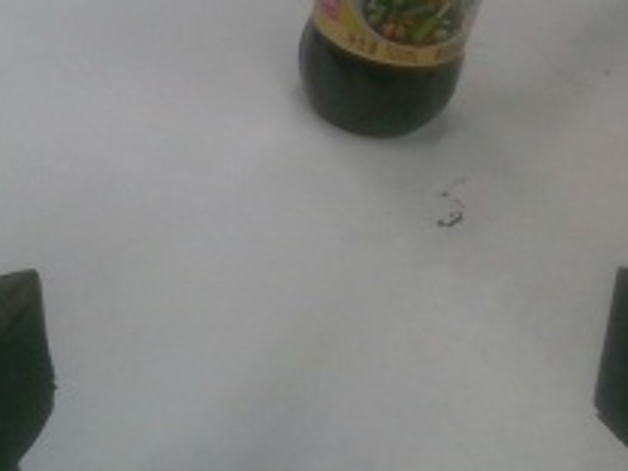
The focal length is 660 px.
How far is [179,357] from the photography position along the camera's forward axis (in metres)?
0.186

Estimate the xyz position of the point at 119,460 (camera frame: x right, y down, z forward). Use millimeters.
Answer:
(-50, 57, 161)

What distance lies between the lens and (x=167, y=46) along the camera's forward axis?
29.7 centimetres

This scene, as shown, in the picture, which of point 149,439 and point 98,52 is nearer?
point 149,439

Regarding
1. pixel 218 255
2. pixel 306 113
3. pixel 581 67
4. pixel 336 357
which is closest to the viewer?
pixel 336 357

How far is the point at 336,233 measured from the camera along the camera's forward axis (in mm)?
232

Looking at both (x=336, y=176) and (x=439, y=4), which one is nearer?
(x=439, y=4)

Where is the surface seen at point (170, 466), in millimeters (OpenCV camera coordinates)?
(-37, 59, 163)

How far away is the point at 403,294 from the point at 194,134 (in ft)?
0.341

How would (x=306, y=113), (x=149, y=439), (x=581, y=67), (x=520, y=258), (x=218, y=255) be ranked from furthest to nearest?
(x=581, y=67) > (x=306, y=113) > (x=520, y=258) > (x=218, y=255) > (x=149, y=439)

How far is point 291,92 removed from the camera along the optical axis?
28.8 cm

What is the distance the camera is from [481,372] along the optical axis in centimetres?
20.1

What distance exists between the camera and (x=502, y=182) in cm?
26.8

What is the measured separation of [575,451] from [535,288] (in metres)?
0.060

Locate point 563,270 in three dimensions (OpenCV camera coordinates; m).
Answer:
(0.087, 0.013, 0.239)

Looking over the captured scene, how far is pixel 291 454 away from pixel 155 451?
0.117 feet

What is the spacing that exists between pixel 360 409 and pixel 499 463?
0.040m

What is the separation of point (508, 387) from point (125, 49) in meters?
0.211

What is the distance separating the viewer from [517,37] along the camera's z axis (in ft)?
1.165

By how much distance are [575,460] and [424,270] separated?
0.074 metres

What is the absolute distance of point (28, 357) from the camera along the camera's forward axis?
82 millimetres

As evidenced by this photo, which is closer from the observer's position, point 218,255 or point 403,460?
point 403,460

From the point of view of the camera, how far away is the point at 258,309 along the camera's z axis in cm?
20.3
